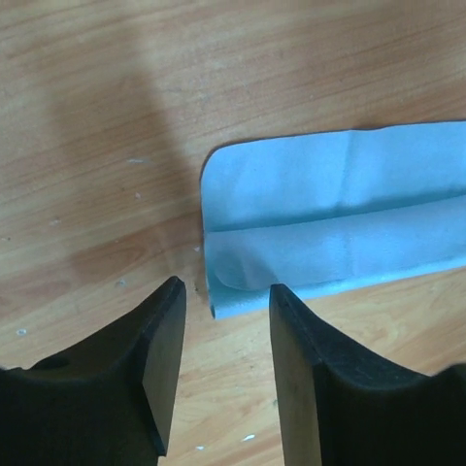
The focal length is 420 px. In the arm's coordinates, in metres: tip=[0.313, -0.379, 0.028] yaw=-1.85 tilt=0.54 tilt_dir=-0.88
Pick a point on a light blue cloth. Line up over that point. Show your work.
Light blue cloth: at (345, 211)
Going straight down, the gripper lands at: (217, 276)
Gap right in the image ≈ 0.054 m
Gap up in the image ≈ 0.020 m
Image right, in the arm's axes = (cos(yaw), sin(yaw)) = (cos(-1.85), sin(-1.85)) = (-0.276, -0.961)
Image up, in the arm's axes = (-sin(yaw), cos(yaw)) = (0.961, -0.276)
Move = gap right × image right + gap up × image up = 0.054 × (-0.276, -0.961) + 0.020 × (0.961, -0.276) = (0.004, -0.057) m
Goal = tip + move = (0.313, -0.379) + (0.004, -0.057) = (0.317, -0.436) m
Distance to move = √(0.004² + (-0.057)²) = 0.057 m
Lined up already (within 0.02 m)? 0.057 ≥ 0.02, so no
